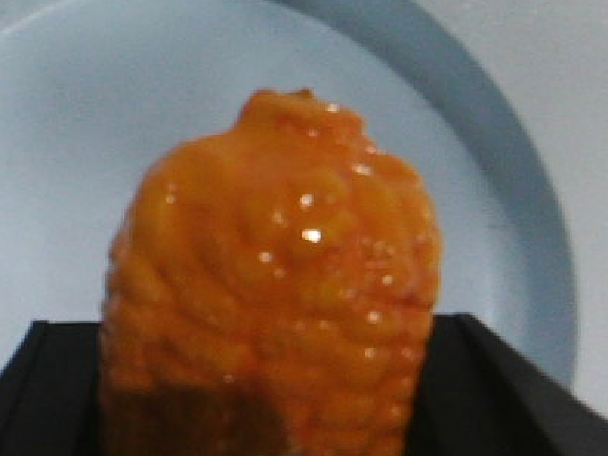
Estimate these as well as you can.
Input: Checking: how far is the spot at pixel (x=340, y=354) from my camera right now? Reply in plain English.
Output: The depth of the spot at pixel (x=340, y=354) is 0.088 meters.
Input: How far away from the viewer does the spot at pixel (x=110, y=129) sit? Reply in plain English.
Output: The spot at pixel (x=110, y=129) appears at a camera distance of 0.175 meters.
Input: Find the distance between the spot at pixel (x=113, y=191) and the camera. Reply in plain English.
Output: The camera is separated from the spot at pixel (x=113, y=191) by 0.178 meters.
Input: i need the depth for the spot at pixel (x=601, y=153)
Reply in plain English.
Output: The estimated depth of the spot at pixel (x=601, y=153) from the camera is 0.183 meters.
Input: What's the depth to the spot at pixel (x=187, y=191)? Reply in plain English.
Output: The depth of the spot at pixel (x=187, y=191) is 0.087 meters.
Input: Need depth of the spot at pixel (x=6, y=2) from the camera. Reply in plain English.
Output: The spot at pixel (x=6, y=2) has a depth from the camera of 0.162 meters.
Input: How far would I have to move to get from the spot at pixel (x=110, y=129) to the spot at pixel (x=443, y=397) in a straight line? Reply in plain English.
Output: Going straight from the spot at pixel (x=110, y=129) to the spot at pixel (x=443, y=397) covers 0.111 meters.
